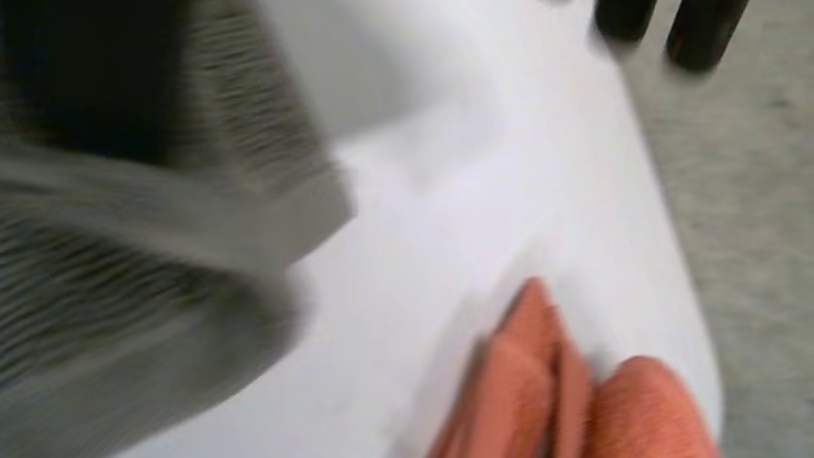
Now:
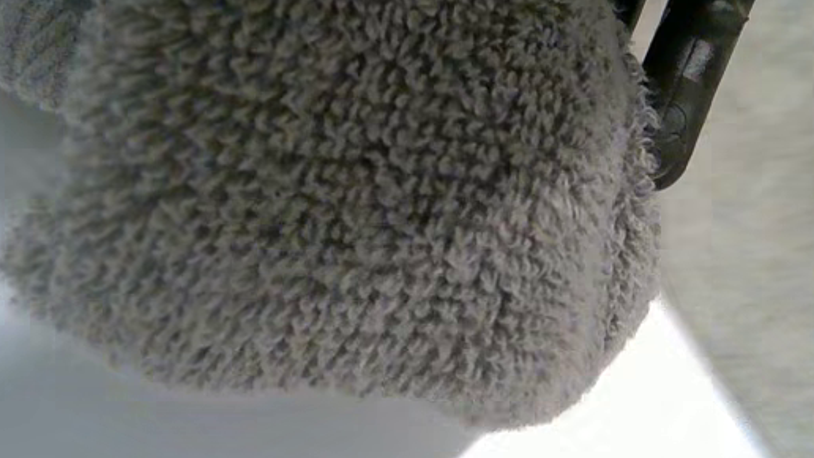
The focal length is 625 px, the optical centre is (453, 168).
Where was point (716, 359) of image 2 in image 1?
[649, 121]
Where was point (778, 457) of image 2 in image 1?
[677, 216]
